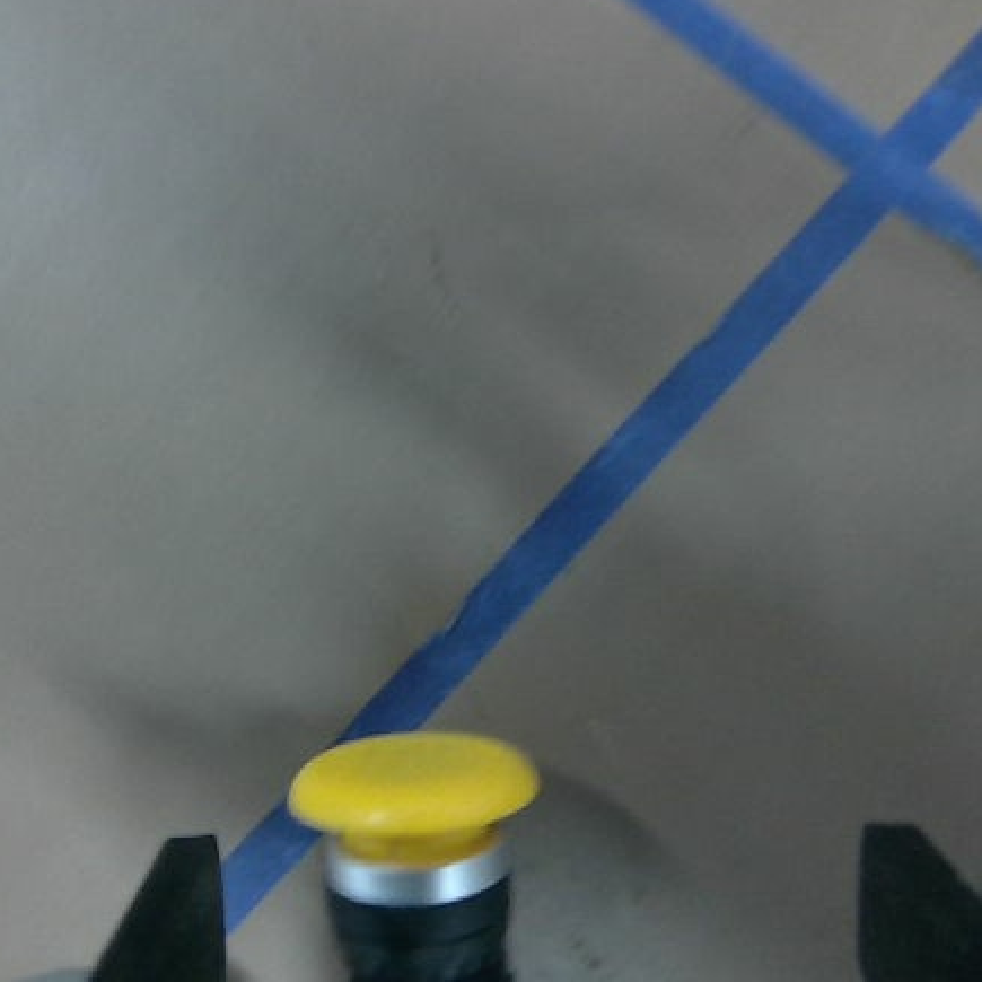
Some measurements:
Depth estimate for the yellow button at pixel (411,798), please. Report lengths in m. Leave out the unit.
0.15
